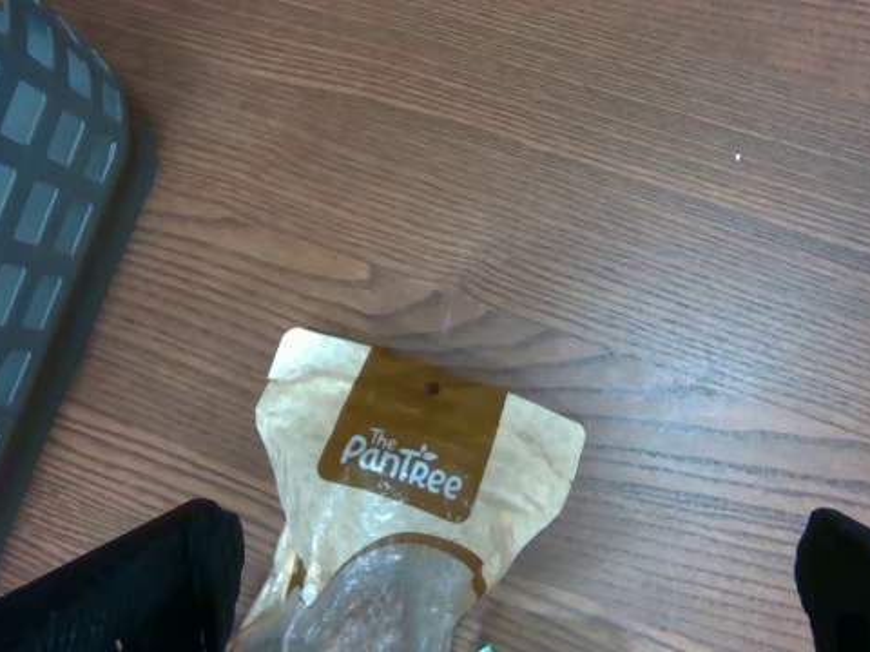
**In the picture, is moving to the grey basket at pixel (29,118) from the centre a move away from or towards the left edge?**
towards

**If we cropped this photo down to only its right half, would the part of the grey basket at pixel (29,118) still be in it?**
no

